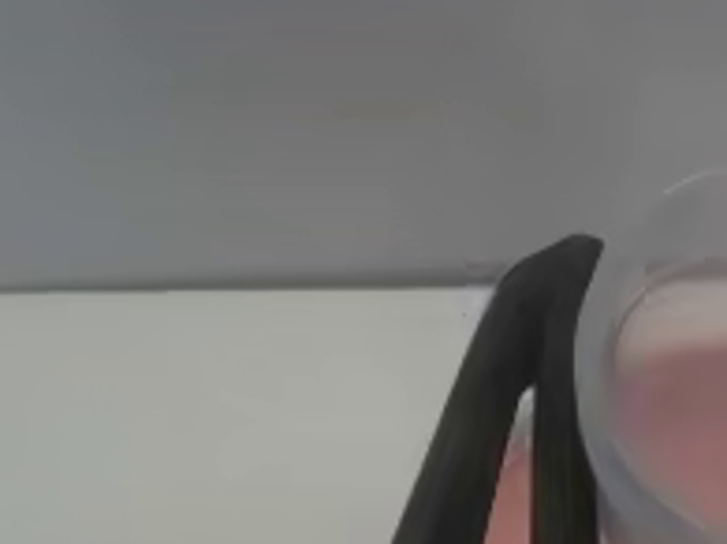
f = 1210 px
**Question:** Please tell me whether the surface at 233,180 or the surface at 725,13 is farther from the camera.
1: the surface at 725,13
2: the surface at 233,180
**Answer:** 2

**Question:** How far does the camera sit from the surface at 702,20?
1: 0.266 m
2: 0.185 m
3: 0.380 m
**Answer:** 1

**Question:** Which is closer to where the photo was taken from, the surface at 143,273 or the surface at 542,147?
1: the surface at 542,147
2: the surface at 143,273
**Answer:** 1

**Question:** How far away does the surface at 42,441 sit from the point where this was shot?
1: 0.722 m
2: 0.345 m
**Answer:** 2

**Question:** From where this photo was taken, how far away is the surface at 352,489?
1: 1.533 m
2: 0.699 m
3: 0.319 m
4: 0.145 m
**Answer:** 3

